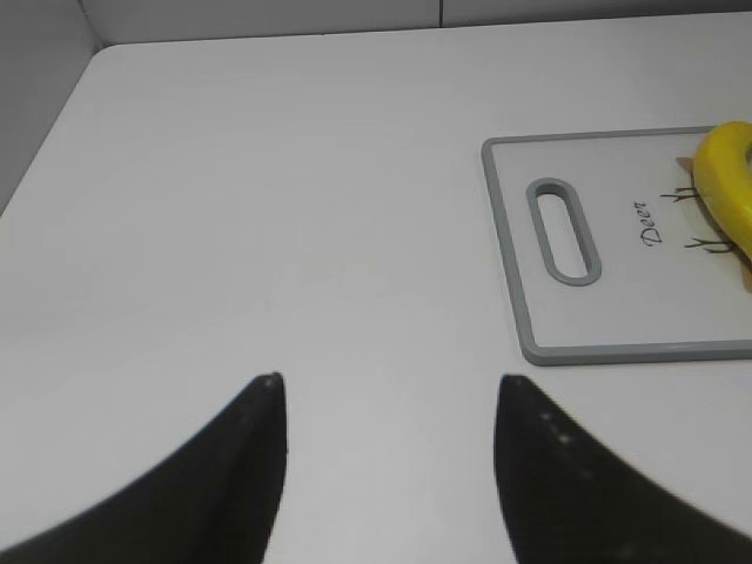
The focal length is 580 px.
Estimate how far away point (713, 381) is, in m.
0.366
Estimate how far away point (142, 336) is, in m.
0.407
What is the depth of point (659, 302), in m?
0.397
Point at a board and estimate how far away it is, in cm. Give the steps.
Location: (622, 306)
Opposite edges: (501, 254), (729, 242)
Size in the image = sqrt((729 - 501)**2 + (254 - 242)**2) = 228 px
True size ~ 16.5 cm
Distance = focal length * true size / size in the image = 580 * 16.5 / 228 = 42.0 cm
